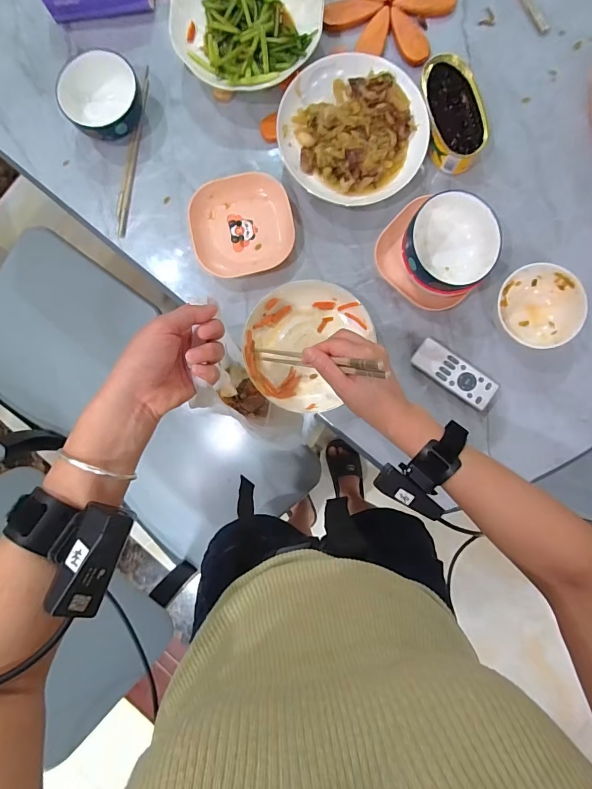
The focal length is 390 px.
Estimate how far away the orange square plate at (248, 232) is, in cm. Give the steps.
Opposite edges: (188, 225), (294, 225)
Actual span ≈ 15.1 cm
Apparent span = 294 - 188 = 106 px
Depth = focal length · actual span / apparent span = 390 · 15.1 / 106 = 55.6 cm
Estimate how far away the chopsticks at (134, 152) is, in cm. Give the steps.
Opposite edges: (146, 67), (119, 237)
Actual span ≈ 25.3 cm
Apparent span = √((146 - 119)² + (237 - 67)²) = 172 px
Depth = focal length · actual span / apparent span = 390 · 25.3 / 172 = 57.4 cm
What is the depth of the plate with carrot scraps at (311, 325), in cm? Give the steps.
Opposite edges: (312, 280), (312, 414)
Actual span ≈ 18.5 cm
Apparent span = 414 - 280 = 134 px
Depth = focal length · actual span / apparent span = 390 · 18.5 / 134 = 53.8 cm
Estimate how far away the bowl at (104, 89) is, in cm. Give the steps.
Opposite edges: (98, 49), (99, 138)
Actual span ≈ 12.8 cm
Apparent span = √((99 - 98)² + (138 - 49)²) = 89 px
Depth = focal length · actual span / apparent span = 390 · 12.8 / 89 = 56.1 cm
